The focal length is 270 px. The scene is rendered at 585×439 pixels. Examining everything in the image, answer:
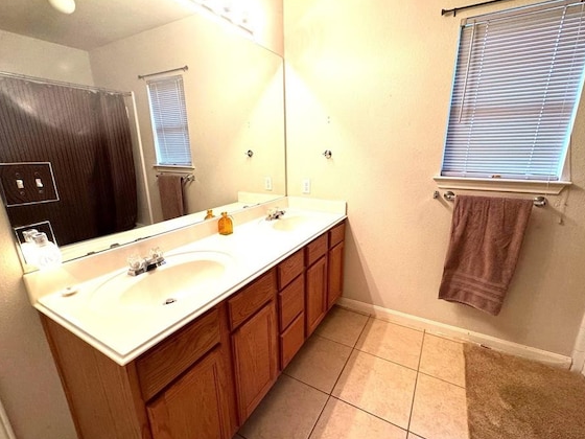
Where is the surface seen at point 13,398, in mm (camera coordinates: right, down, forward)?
(-990, 636, 981)

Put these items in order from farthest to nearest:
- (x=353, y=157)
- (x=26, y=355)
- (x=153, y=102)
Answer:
(x=353, y=157) → (x=153, y=102) → (x=26, y=355)

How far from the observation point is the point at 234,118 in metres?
1.83

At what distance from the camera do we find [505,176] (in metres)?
1.53

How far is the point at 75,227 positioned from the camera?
3.56 feet

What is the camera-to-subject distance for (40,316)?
1008 millimetres

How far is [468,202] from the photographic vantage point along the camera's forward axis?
1573 millimetres

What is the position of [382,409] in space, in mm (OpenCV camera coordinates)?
(475, 994, 1394)

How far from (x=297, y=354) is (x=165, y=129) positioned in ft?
5.12

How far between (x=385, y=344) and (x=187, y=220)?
1.53 meters

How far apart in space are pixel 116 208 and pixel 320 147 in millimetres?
1353

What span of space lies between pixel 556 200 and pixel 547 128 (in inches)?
15.2

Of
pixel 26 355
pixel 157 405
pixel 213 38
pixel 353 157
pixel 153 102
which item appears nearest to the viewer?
pixel 157 405

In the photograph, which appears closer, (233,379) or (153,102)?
(233,379)

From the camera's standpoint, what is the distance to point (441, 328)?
190cm

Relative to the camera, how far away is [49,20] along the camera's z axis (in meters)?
0.95

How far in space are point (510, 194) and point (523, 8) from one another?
922 millimetres

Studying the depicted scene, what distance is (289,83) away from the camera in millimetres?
2029

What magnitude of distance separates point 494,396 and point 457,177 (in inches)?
48.9

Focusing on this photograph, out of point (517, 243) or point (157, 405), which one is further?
point (517, 243)

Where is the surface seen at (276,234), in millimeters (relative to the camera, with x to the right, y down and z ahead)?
(-94, 90, 1612)

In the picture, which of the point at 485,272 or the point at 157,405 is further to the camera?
the point at 485,272

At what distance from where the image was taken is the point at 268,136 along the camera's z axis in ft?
6.74
